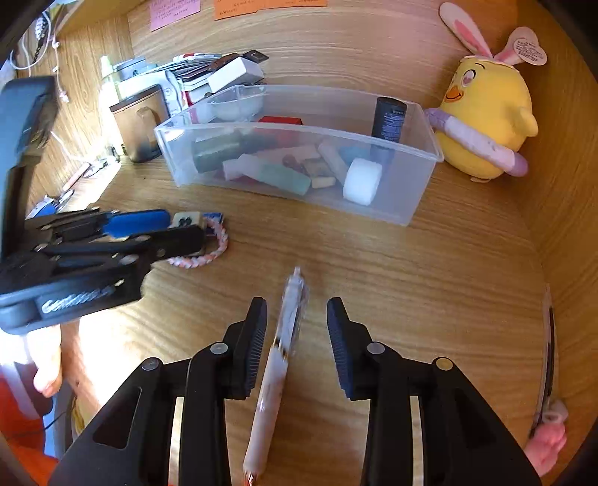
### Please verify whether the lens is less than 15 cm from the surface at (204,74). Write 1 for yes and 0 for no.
0

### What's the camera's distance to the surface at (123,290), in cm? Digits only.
7.4

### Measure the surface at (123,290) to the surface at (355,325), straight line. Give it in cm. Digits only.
9.8

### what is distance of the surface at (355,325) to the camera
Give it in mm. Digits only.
91

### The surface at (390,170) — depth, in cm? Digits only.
14.9

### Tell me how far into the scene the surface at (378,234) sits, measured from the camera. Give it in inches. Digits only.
7.1

